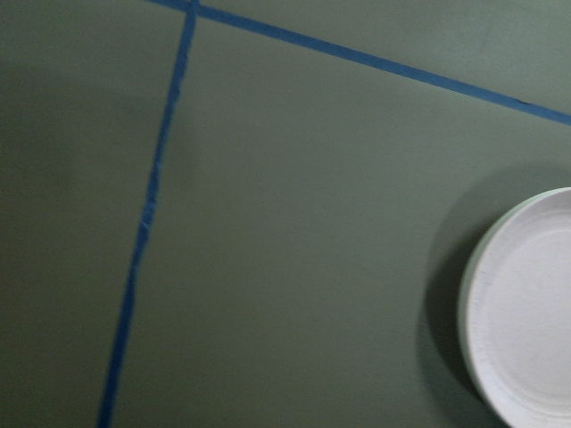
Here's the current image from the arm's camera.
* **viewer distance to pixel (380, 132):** 34.8 centimetres
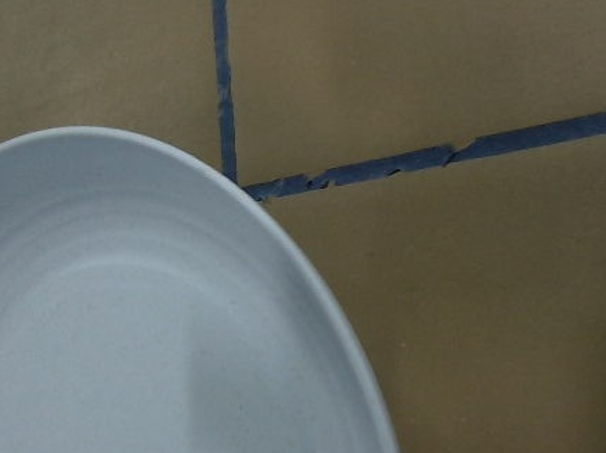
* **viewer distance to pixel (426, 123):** 31.3 centimetres
